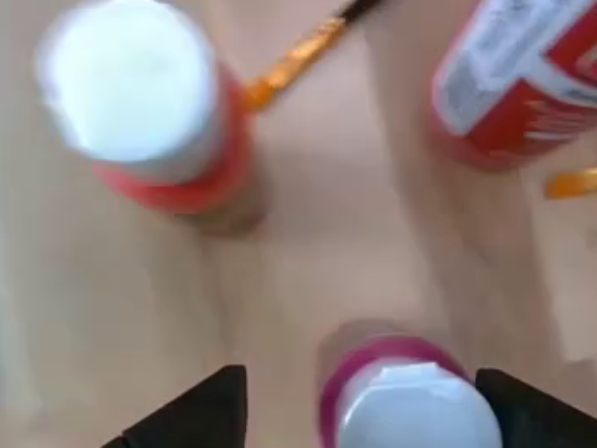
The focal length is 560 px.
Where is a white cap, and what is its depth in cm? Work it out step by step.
Pixel: (419, 431)
Opposite edges: (337, 447), (502, 447)
Apparent size = 502 - 337 = 165 px
Real size ≈ 2.7 cm
Depth = focal length × real size / apparent size = 560 × 2.7 / 165 = 9.2 cm
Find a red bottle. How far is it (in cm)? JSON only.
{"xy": [556, 60], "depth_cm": 10.8}
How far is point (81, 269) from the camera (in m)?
0.185
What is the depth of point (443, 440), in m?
0.090
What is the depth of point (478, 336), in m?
0.188
